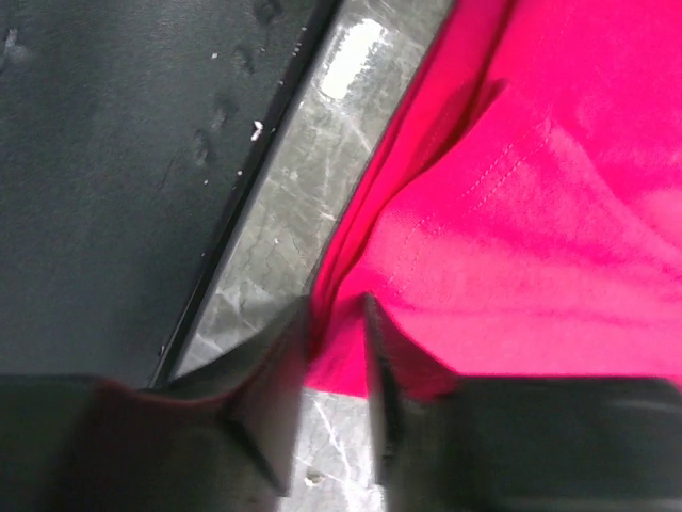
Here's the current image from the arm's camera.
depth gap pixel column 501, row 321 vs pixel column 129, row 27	7 cm
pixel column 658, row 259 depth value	18 cm
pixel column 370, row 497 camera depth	20 cm
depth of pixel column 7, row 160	11 cm
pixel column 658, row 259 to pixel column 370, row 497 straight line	17 cm
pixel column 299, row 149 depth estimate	13 cm
